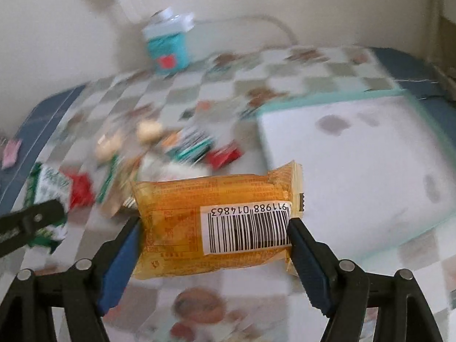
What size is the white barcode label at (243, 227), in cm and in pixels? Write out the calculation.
Actual size ≈ 4.1 cm
Endpoints: (201, 231), (288, 223)
Apparent size = √((288 - 201)² + (231 - 223)²) = 87 px
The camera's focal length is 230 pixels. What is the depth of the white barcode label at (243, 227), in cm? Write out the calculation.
Distance from the camera = focal length · actual size / apparent size = 230 · 4.1 / 87 = 10.8 cm
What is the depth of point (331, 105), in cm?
31.4
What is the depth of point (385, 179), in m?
0.23
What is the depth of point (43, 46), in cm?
50.5
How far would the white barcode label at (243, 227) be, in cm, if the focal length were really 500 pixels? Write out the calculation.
Distance from the camera = focal length · actual size / apparent size = 500 · 4.1 / 87 = 23.6 cm
